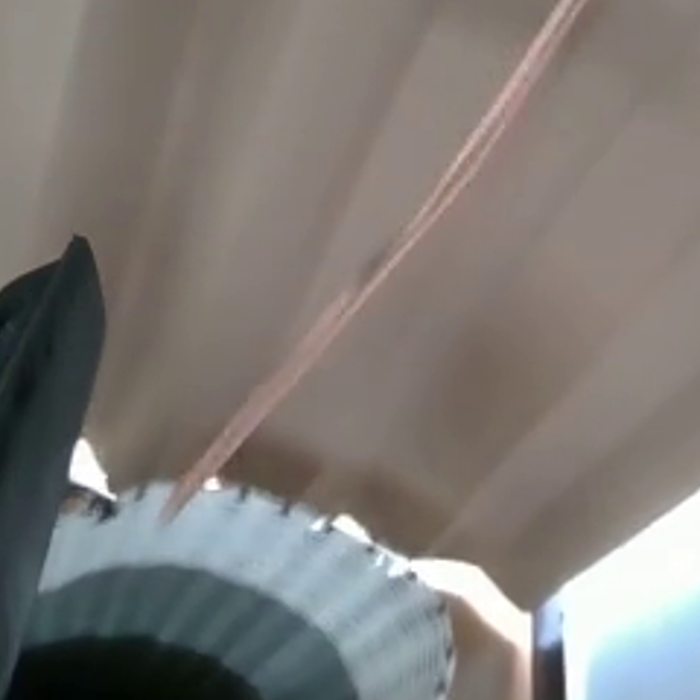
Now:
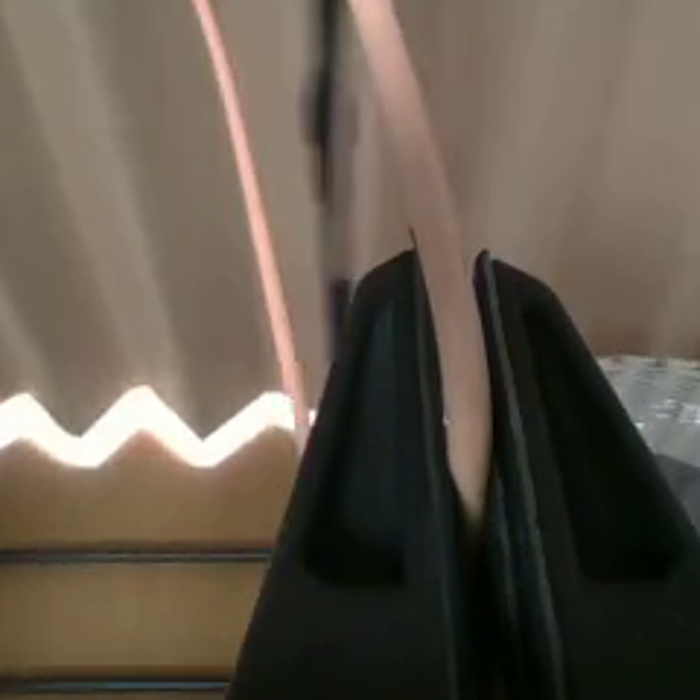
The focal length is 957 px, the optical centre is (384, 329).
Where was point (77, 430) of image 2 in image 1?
out of view
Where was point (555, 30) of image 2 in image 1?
[309, 137]
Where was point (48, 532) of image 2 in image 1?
out of view
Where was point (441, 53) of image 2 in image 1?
[184, 117]
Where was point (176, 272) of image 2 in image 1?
out of view
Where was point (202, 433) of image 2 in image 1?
out of view
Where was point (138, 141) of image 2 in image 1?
out of view
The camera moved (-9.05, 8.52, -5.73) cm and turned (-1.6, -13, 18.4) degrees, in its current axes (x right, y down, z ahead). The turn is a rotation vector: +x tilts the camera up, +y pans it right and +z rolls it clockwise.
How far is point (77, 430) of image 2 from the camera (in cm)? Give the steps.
In image 1: out of view, so can't triangulate
Depth by eye ≈ 122.1 cm
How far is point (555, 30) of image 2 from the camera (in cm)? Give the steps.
In image 1: (309, 137)
Lens distortion: small
Corrected for the turn = (309, 137) rotated by (1.6, 13, -18.4) degrees = (462, 108)
Disparity in x = 462 − 555 = -93 px
Pixels from centre = 462 − 384 = 78 px
Depth = (focal length × move right − pixels from centre × move ahead) ÷ disparity = (957 × (-9.05) − 78 × (-5.73)) ÷ (-93) = (-8660.85 − (-446.94)) ÷ (-93) = -8213.91 ÷ (-93) = 88.3 cm
